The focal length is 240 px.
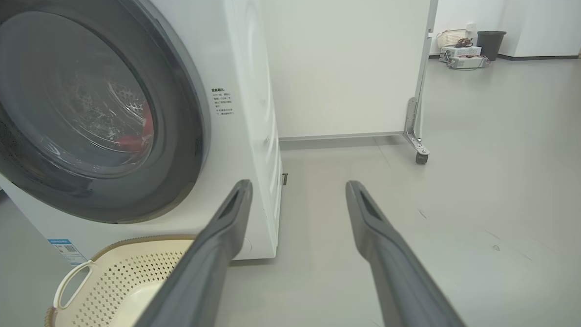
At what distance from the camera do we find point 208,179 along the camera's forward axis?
453 millimetres

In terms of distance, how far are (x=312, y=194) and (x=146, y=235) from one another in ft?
1.62

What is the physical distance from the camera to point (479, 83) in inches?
68.57

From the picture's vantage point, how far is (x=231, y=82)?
1.179ft

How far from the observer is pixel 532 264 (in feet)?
1.78

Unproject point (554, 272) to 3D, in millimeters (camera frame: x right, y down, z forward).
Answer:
(600, 246, 517)

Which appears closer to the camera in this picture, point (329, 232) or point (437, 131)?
point (329, 232)

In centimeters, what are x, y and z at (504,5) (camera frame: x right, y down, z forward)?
(196.9, -146.0, 212.7)

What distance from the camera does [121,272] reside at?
530 mm

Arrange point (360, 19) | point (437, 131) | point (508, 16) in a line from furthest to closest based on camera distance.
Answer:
point (508, 16) > point (437, 131) > point (360, 19)

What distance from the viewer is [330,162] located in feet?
3.25

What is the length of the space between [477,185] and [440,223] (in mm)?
255

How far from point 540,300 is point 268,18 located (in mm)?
1018

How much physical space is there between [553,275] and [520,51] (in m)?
2.53

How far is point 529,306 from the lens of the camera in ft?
1.52

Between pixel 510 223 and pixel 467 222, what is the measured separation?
11.4 centimetres

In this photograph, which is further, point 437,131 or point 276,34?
point 437,131

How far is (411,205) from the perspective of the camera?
0.75m

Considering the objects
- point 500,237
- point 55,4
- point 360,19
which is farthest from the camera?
point 360,19

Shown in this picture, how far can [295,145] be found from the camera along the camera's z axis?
1.13 m

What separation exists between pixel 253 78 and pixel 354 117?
626mm

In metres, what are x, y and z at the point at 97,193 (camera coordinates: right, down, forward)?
(-0.359, 0.056, 0.438)

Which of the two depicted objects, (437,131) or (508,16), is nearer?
(437,131)
